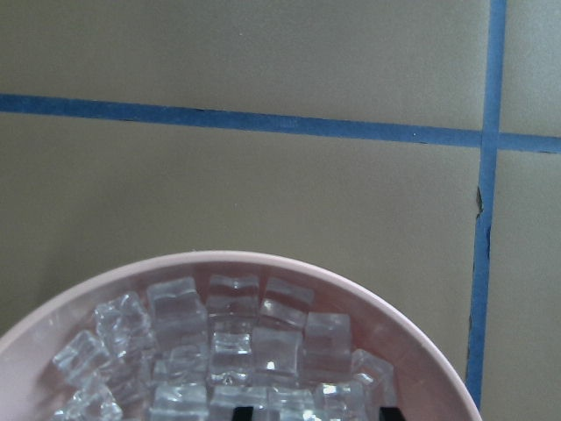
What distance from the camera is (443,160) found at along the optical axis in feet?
0.79

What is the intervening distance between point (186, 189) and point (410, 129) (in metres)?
0.14

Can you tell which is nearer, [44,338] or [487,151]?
[44,338]

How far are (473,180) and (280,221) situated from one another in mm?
119

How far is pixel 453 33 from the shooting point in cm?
24.1

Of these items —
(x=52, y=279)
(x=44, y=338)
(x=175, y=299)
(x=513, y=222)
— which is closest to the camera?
(x=44, y=338)

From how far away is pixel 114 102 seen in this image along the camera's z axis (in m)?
0.23

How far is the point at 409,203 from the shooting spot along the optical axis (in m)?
0.24

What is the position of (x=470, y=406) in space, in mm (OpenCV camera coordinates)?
(66, 69, 142)

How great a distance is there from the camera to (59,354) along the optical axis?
6.81 inches

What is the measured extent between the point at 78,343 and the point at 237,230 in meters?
0.10

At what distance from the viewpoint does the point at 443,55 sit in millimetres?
241

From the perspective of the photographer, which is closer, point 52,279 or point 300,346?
point 300,346

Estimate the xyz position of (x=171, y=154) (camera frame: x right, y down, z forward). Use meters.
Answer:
(-0.062, -0.031, 0.230)

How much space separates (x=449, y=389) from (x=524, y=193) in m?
0.15

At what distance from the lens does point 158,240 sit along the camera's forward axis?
230 mm

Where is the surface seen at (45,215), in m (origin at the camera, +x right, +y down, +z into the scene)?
(-0.131, 0.003, 0.225)

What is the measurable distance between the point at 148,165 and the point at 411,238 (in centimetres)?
15.8

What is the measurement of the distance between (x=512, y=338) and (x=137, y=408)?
0.706 feet

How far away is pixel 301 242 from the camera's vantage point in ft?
0.77

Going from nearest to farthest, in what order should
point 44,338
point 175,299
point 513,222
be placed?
point 44,338, point 175,299, point 513,222

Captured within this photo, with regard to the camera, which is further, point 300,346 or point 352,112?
point 352,112

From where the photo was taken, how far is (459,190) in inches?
9.55
